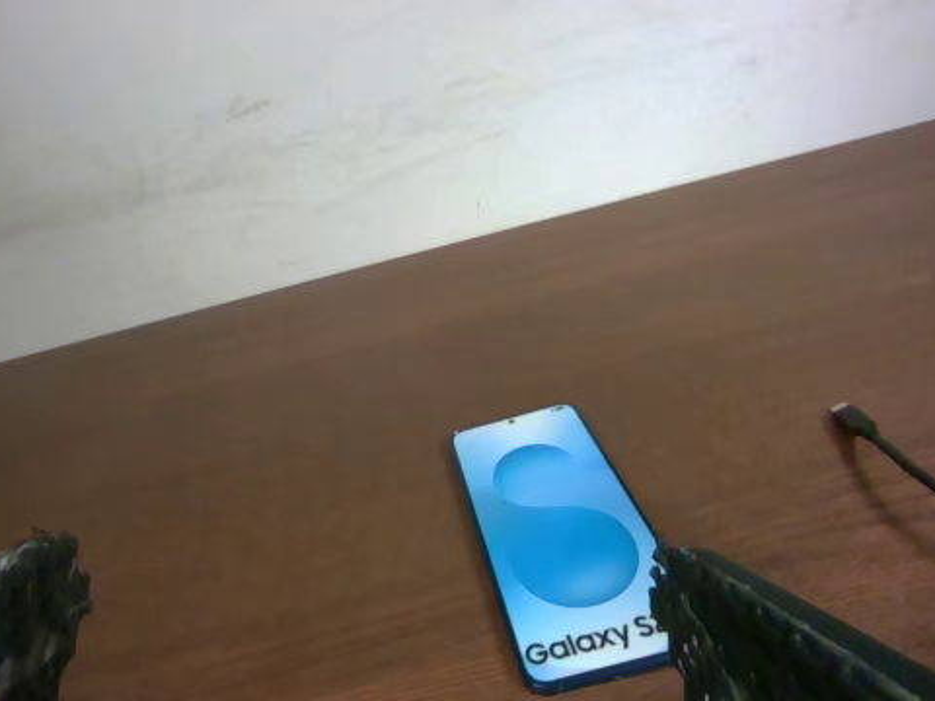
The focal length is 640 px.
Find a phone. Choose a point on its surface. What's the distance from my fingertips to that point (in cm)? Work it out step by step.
Where the fingertips would meet: at (377, 575), depth: about 9.5 cm
Phone: at (565, 532), depth: about 30.0 cm
Forward = object depth - fingertip depth = 30.0 - 9.5 = 20.5 cm
Right of the fingertips: about 8.7 cm
Down from the fingertips: about 5.2 cm
Distance = sqrt(forward^2 + right^2 + down^2) = sqrt(20.5^2 + 8.7^2 + 5.2^2) = 22.9 cm
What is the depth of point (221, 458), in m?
0.42
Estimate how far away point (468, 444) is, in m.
0.37
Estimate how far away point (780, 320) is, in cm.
40.6
